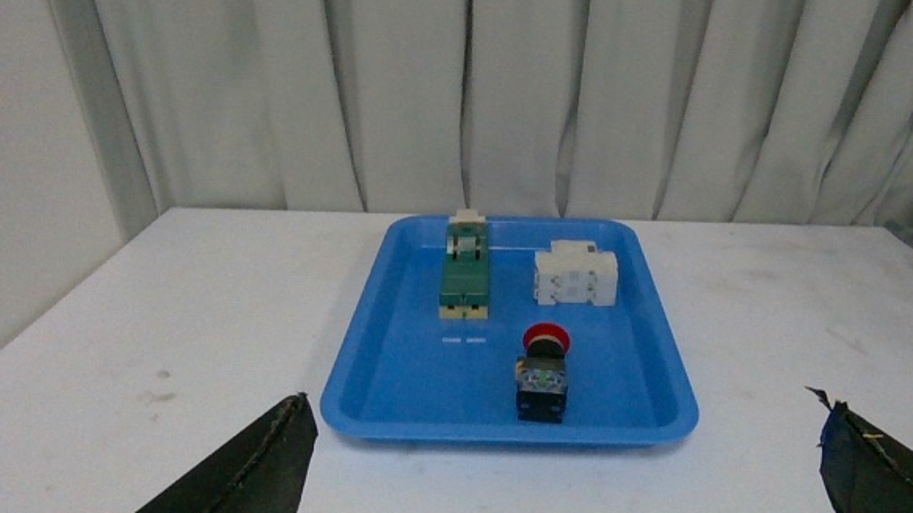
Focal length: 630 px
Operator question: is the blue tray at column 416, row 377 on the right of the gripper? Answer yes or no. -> No.
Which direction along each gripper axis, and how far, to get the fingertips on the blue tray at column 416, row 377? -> Left 7.6 cm; down 25.6 cm; forward 31.4 cm.
